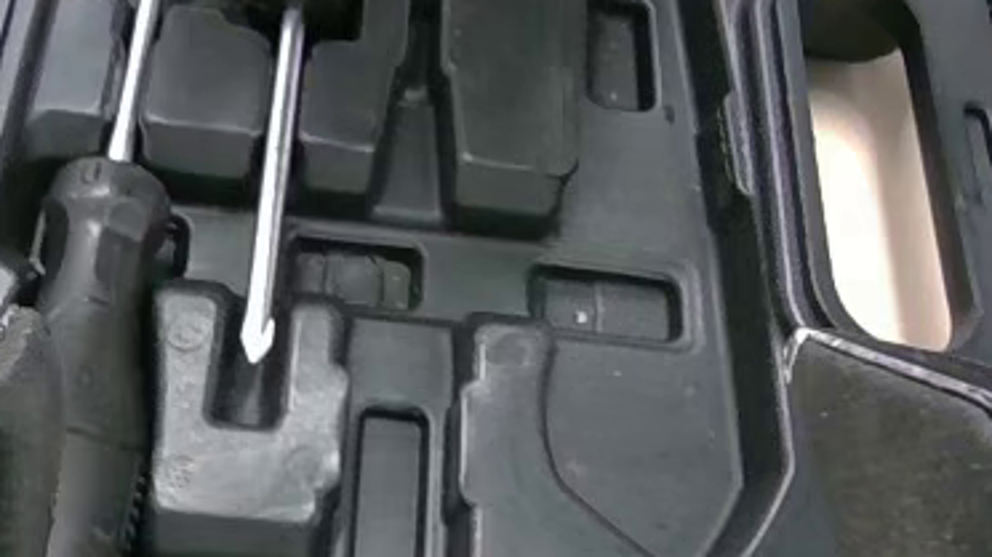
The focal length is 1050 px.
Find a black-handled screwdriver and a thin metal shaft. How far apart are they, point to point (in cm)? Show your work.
Black-handled screwdriver: pixel (108, 206), depth ≈ 17.4 cm
Thin metal shaft: pixel (292, 41), depth ≈ 19.0 cm
Gap in the image plane ≈ 4.4 cm
Depth gap = 19.0 - 17.4 = 1.6 cm
Straight-line distance = √(gap in the image plane² + depth gap²) = √(4.4² + 1.6²) = 4.7 cm
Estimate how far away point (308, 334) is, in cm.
17.1
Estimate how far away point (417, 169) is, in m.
0.19
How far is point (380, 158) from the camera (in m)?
0.19
